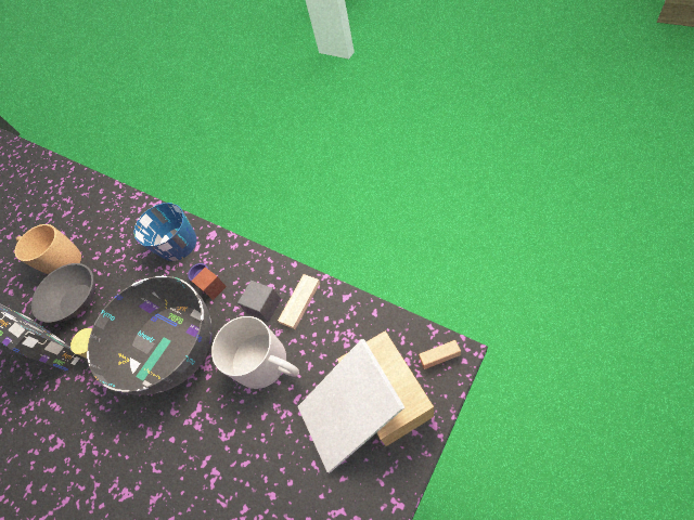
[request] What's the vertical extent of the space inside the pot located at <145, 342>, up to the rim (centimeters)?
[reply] approx. 6.7cm
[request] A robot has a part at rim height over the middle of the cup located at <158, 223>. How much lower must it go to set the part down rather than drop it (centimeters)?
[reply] approx. 6.0cm
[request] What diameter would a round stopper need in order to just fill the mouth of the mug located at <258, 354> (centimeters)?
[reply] approx. 7.9cm
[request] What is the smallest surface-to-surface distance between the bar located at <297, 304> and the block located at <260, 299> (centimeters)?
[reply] approx. 1.8cm
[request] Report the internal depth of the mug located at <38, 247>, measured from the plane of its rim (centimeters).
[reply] approx. 6.3cm
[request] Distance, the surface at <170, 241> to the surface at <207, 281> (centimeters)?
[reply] approx. 9.7cm
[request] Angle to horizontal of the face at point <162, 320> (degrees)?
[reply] approx. 0°
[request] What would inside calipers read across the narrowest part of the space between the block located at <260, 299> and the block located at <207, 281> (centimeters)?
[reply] approx. 6.1cm
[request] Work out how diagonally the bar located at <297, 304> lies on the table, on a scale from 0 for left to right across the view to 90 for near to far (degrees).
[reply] approx. 65°
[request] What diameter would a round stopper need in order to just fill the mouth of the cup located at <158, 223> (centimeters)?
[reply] approx. 8.6cm
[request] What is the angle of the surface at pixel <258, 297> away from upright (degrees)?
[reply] approx. 89°
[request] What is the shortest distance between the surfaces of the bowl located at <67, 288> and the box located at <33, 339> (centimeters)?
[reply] approx. 0.9cm
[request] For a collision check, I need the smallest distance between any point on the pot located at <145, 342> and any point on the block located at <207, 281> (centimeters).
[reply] approx. 1.1cm
